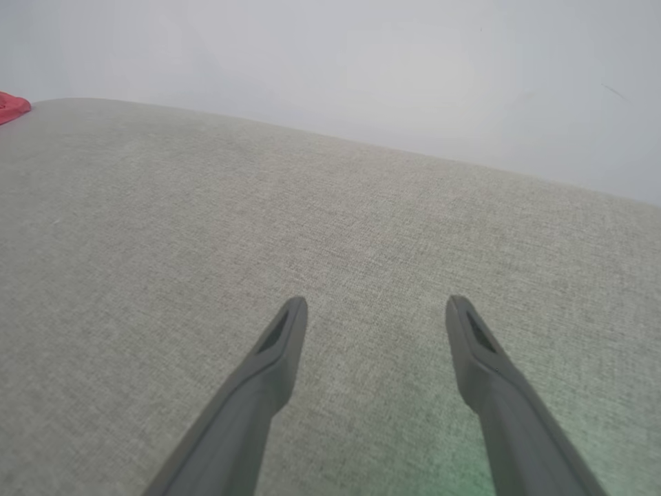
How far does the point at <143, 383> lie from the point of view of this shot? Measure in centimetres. approximately 15.4 centimeters
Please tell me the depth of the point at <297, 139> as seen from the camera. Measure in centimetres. approximately 32.1 centimeters
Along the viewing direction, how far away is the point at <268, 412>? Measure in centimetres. approximately 8.2 centimeters
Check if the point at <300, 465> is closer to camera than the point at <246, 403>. no
